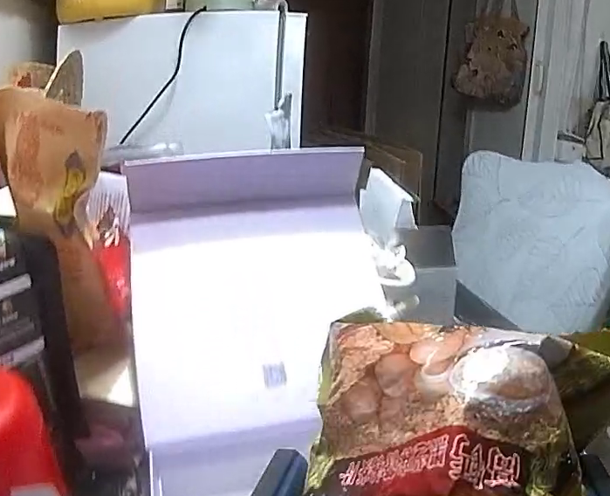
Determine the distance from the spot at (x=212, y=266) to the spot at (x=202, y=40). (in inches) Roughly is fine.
27 in
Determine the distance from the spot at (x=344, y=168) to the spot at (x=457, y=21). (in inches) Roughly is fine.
111 in
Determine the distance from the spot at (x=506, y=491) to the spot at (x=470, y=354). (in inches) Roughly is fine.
1 in
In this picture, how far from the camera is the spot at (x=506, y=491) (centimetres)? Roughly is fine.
7 cm
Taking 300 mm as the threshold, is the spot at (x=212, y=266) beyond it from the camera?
yes
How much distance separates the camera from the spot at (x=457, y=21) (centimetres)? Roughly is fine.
290 cm
